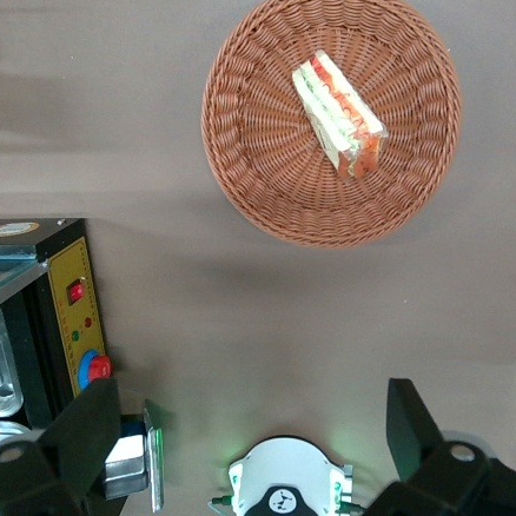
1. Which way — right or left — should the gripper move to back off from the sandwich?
left
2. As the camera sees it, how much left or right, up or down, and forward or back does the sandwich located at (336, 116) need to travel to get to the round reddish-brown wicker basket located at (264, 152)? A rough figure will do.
80 millimeters to the left / 18 millimeters down / 105 millimeters forward
